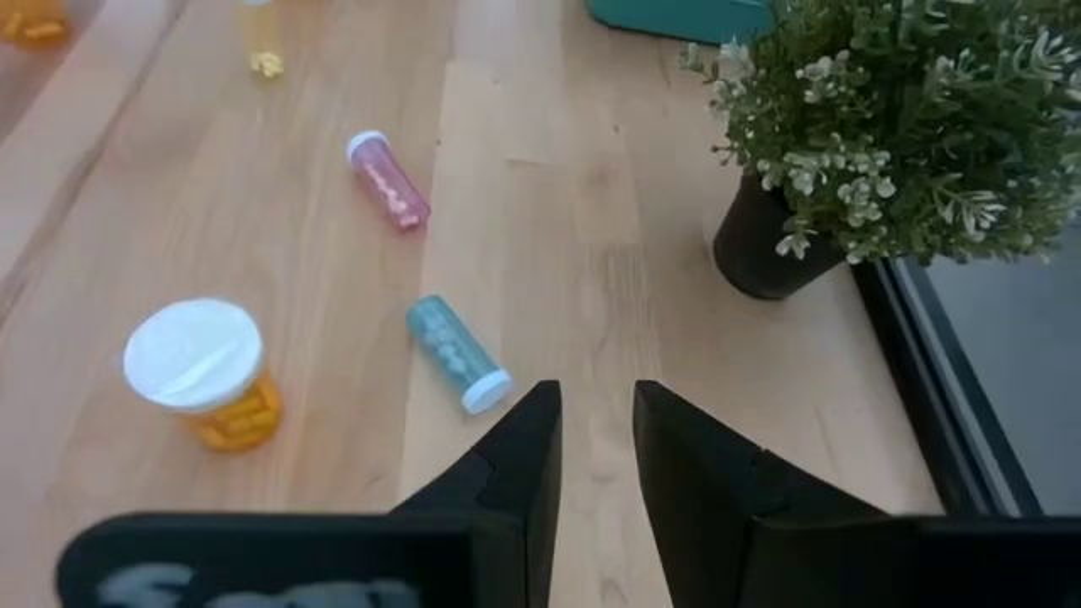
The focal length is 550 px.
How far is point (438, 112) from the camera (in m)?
0.388
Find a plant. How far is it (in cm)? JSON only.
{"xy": [899, 103], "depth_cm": 22.3}
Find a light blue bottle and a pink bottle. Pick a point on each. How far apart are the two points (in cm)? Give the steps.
Light blue bottle: pixel (482, 380), depth ≈ 26.1 cm
Pink bottle: pixel (392, 188), depth ≈ 33.2 cm
Gap in the image plane ≈ 12.4 cm
Depth gap = 33.2 - 26.1 = 7.1 cm
Distance = √(gap in the image plane² + depth gap²) = √(12.4² + 7.1²) = 14.3 cm
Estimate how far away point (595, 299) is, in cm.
33.1
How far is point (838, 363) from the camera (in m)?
0.343
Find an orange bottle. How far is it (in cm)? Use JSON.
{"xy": [36, 27], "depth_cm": 33.8}
